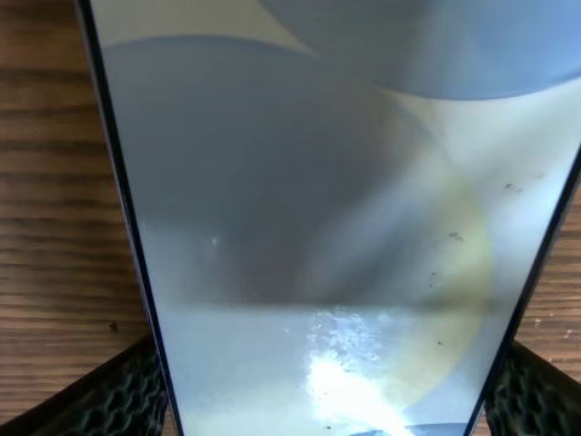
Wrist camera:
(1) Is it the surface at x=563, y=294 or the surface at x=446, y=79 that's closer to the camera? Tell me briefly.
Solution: Looks like the surface at x=446, y=79.
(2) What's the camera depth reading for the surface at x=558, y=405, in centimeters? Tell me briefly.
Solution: That's 6.9 cm.
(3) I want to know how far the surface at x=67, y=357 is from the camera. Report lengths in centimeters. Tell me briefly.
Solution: 10.6 cm or so.
